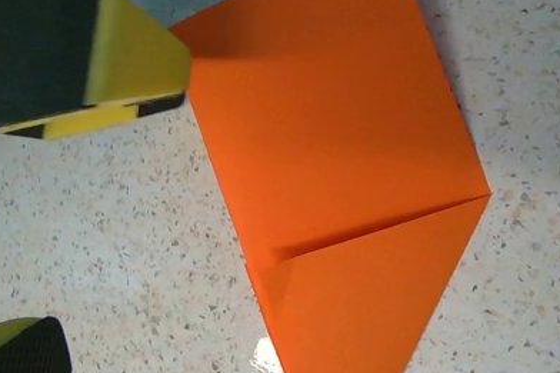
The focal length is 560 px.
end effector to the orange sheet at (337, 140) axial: 13 centimetres
